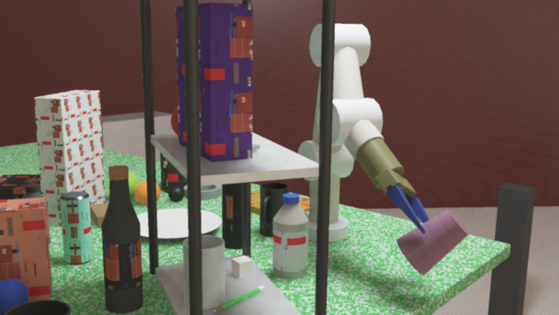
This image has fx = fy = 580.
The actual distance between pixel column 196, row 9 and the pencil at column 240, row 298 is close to 18.9 inches.
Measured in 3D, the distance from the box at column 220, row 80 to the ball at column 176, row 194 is 30.8 inches.
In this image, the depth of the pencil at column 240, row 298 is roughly 37.1 inches.
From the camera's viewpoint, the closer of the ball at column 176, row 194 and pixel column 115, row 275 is pixel column 115, row 275.
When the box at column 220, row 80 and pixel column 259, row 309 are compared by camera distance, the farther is pixel column 259, row 309.
